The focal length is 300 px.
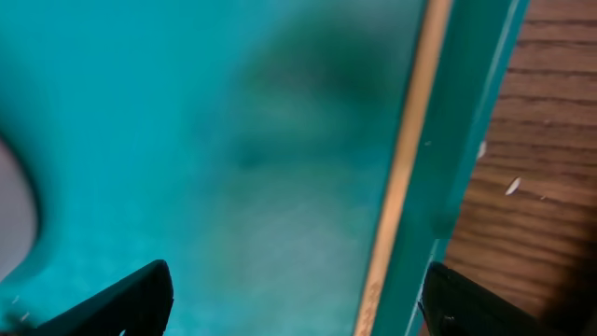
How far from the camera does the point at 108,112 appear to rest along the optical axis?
13.3 centimetres

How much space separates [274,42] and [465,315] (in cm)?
10.3

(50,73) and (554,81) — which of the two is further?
(50,73)

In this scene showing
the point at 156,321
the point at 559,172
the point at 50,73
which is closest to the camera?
the point at 156,321

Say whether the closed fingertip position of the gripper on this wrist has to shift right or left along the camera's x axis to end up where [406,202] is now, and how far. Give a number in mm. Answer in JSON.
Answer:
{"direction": "right", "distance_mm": 42}

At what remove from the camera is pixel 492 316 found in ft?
0.206

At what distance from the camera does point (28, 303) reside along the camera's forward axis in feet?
0.593

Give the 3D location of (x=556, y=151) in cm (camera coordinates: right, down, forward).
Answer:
(9.3, -0.5, 10.7)

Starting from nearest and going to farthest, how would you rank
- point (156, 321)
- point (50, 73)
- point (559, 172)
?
1. point (156, 321)
2. point (559, 172)
3. point (50, 73)

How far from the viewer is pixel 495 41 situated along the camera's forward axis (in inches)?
3.50

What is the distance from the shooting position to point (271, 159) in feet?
0.411

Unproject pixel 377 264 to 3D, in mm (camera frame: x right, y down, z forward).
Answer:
(35, 42, 130)

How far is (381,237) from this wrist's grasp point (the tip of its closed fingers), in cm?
4.7

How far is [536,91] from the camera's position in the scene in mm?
103

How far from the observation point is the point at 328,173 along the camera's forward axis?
123mm

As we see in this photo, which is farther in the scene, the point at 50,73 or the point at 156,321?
the point at 50,73

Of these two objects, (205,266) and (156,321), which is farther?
(205,266)

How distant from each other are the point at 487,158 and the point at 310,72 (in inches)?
2.89

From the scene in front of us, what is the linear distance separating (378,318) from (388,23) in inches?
4.92

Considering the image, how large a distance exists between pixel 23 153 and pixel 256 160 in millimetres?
120

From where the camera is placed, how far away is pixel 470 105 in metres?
0.096

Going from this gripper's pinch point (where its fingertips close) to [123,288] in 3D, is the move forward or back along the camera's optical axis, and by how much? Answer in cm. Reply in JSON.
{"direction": "back", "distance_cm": 2.2}

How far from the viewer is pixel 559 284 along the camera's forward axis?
0.400ft

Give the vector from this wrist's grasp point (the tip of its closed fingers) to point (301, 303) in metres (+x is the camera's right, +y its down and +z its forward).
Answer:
(0.003, 0.031, 0.051)

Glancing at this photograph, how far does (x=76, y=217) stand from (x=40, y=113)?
0.174ft

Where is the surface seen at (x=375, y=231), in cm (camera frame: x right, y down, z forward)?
(3.3, 2.7, 12.8)

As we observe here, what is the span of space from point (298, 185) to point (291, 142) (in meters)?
0.019
